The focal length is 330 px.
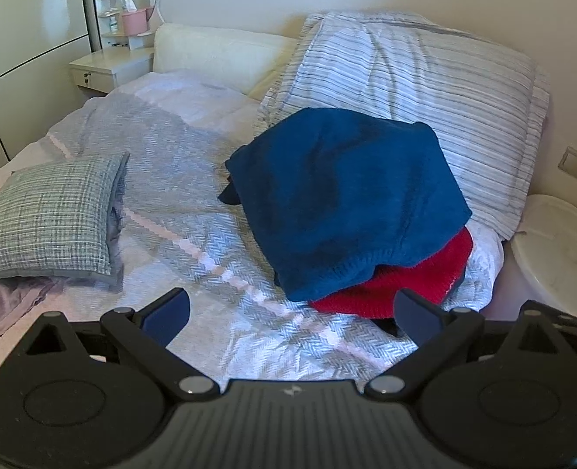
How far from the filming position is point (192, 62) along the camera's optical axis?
1.070 m

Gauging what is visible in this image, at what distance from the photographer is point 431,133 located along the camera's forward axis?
564 millimetres

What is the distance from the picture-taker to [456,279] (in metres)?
0.532

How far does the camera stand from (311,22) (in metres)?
0.867

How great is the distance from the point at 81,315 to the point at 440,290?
67.0 cm

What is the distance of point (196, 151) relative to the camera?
32.02 inches

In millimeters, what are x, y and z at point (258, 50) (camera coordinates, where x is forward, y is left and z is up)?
(955, 102, 602)

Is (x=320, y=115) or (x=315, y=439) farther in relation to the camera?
(x=320, y=115)

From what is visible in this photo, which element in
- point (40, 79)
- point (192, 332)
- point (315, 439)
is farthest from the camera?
point (40, 79)

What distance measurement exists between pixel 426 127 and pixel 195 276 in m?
0.542

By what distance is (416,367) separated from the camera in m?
0.069

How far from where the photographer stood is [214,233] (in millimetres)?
690

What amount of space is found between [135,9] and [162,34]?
341mm

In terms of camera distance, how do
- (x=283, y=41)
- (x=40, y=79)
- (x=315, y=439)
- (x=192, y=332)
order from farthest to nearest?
(x=40, y=79), (x=283, y=41), (x=192, y=332), (x=315, y=439)

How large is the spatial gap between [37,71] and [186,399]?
194.0cm

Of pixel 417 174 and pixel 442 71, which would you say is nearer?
pixel 417 174

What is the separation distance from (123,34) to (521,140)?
1761mm

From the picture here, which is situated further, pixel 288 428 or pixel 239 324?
pixel 239 324

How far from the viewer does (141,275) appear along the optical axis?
2.007 ft

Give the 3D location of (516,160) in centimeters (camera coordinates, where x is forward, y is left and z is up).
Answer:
(66.9, -57.7, 18.1)

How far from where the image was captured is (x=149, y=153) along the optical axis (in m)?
0.829

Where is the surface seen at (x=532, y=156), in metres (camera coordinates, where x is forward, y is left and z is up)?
(0.666, -0.639, 0.198)

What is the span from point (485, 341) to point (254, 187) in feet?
1.929
